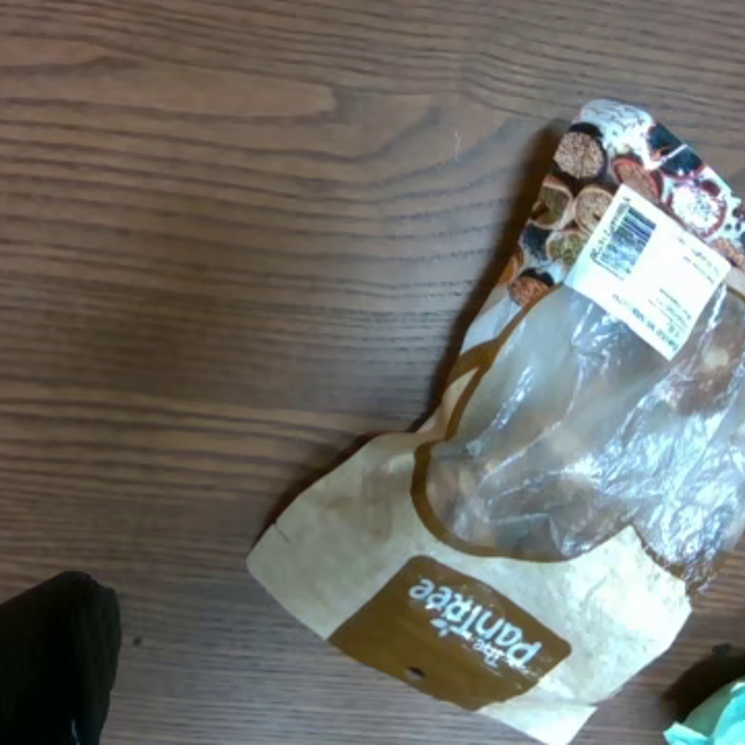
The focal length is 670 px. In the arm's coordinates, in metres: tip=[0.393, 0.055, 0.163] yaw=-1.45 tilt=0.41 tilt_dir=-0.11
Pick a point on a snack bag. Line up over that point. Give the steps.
Snack bag: at (495, 555)
Spot straight below the gripper: (386, 444)
Offset right in the picture ≈ 0.035 m
Offset up in the picture ≈ -0.033 m
Picture right, in the arm's axes = (cos(yaw), sin(yaw)) = (cos(-1.45), sin(-1.45)) = (0.121, -0.993)
Picture up, in the arm's axes = (-sin(yaw), cos(yaw)) = (0.993, 0.121)
Move = offset right × picture right + offset up × picture up = 0.035 × (0.121, -0.993) + (-0.033) × (0.993, 0.121) = (-0.029, -0.039) m
New position = tip + move = (0.393, 0.055) + (-0.029, -0.039) = (0.364, 0.016) m
Distance to move = √((-0.029)² + (-0.039)²) = 0.049 m
Lined up before moving (within 0.02 m)? 0.049 ≥ 0.02, so no
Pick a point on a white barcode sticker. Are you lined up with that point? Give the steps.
White barcode sticker: at (646, 270)
Spot straight below the gripper: (386, 444)
Offset right in the picture ≈ 0.083 m
Offset up in the picture ≈ 0.062 m
Picture right, in the arm's axes = (cos(yaw), sin(yaw)) = (cos(-1.45), sin(-1.45)) = (0.121, -0.993)
Picture up, in the arm's axes = (-sin(yaw), cos(yaw)) = (0.993, 0.121)
Move = offset right × picture right + offset up × picture up = 0.083 × (0.121, -0.993) + 0.062 × (0.993, 0.121) = (0.072, -0.075) m
New position = tip + move = (0.393, 0.055) + (0.072, -0.075) = (0.465, -0.020) m
Distance to move = √(0.072² + (-0.075)²) = 0.104 m
Lined up (within 0.02 m)? 0.104 ≥ 0.02, so no
